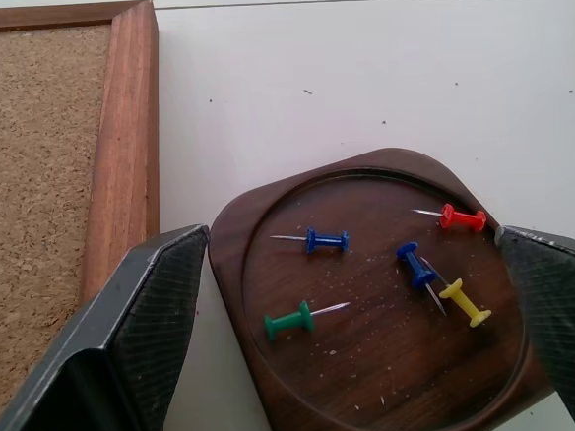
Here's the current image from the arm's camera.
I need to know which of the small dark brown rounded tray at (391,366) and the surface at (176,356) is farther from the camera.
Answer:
The small dark brown rounded tray at (391,366), I'd say.
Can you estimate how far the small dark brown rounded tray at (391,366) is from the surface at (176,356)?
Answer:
About 6.0 centimetres.
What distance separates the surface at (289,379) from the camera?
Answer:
About 10.3 centimetres.
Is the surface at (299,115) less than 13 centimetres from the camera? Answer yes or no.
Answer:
no
